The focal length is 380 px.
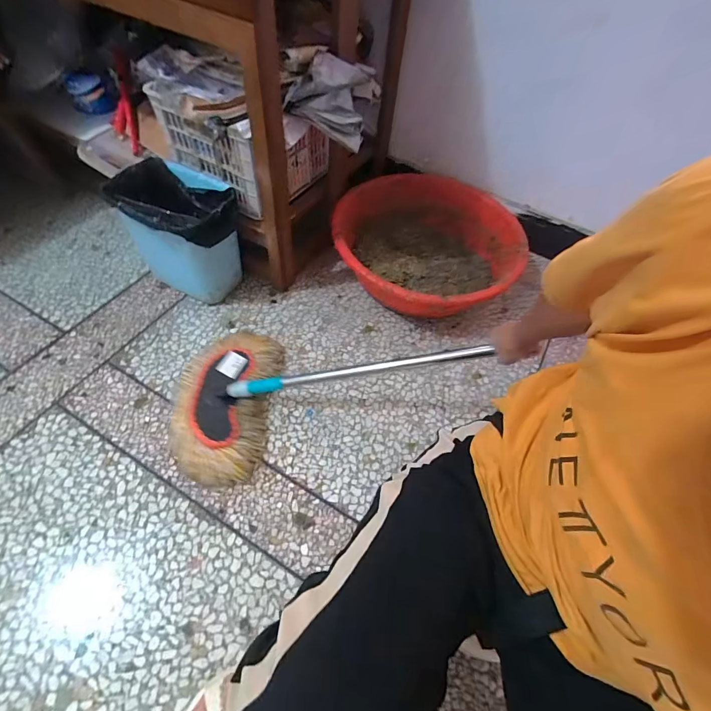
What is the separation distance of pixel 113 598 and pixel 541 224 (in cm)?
140.2

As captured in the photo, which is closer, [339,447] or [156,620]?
[156,620]

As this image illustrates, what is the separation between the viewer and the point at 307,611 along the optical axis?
0.310 metres

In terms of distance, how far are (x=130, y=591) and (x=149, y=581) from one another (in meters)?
0.032

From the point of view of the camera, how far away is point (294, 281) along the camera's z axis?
1115mm

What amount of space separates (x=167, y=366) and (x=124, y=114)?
749 mm

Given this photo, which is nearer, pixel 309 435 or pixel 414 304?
pixel 309 435

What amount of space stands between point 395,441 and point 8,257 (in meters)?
1.214

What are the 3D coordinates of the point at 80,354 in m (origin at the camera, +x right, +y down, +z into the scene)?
(-0.671, -0.002, 0.921)

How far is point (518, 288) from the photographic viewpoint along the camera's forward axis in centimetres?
120.9

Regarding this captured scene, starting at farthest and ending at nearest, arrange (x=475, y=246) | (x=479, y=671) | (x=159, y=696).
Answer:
(x=475, y=246) → (x=479, y=671) → (x=159, y=696)

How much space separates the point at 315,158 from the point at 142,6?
0.464m

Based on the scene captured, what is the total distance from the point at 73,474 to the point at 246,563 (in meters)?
0.399

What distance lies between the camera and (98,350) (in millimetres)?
934

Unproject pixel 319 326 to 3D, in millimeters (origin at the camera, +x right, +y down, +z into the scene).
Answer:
(-99, -78, 1024)

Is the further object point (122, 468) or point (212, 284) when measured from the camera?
point (212, 284)

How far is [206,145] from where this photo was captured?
2.890 ft

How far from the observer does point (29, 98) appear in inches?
43.58

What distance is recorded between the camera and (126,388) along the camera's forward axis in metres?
0.873

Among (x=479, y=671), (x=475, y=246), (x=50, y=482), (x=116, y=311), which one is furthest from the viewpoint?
(x=475, y=246)

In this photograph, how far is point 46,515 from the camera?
710mm

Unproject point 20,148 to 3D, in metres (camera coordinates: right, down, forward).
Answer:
(-1.059, -0.655, 1.194)

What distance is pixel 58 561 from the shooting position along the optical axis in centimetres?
67.0
